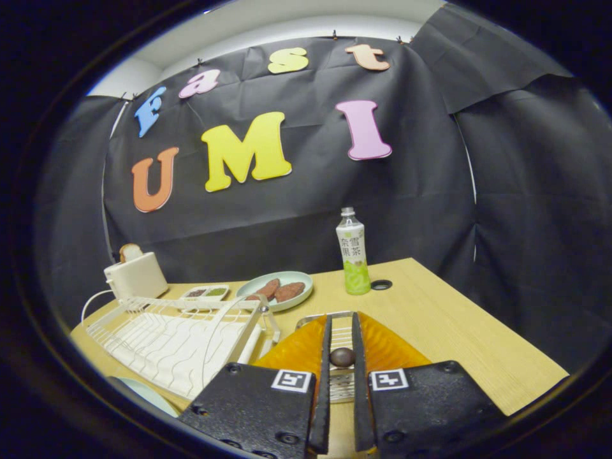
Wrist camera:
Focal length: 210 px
Query: Would the spot at pixel x=273, y=292 be farther from the viewpoint than the spot at pixel x=291, y=189? Yes or no?
Result: no
Query: is the spot at pixel x=256, y=312 more distant from the lens than the spot at pixel x=346, y=305
Yes or no?
Result: no
Query: From the camera, how far is the spot at pixel x=494, y=263?
Result: about 52.7 cm
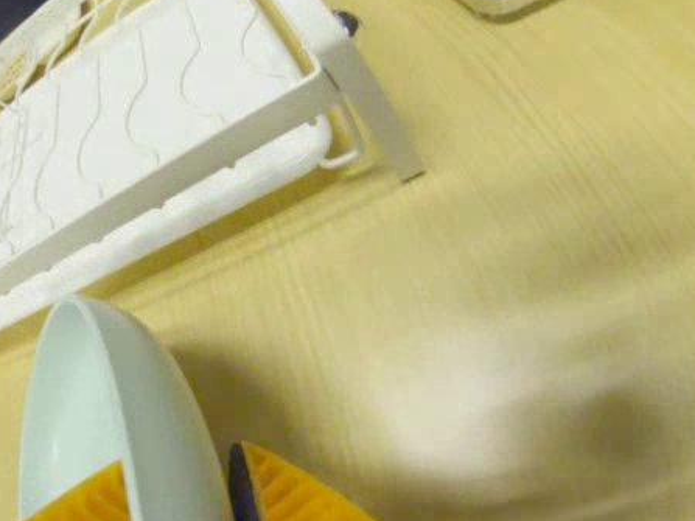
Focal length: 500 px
Query: Would the spot at pixel x=13, y=358 be farther from the viewpoint than the spot at pixel x=488, y=307? Yes or no?
Result: yes
Query: is the spot at pixel x=178, y=170 more distant from the lens than the spot at pixel x=317, y=374
Yes or no?
Result: no
Query: From the camera, how far is the spot at pixel x=568, y=316?
Result: about 16.7 cm
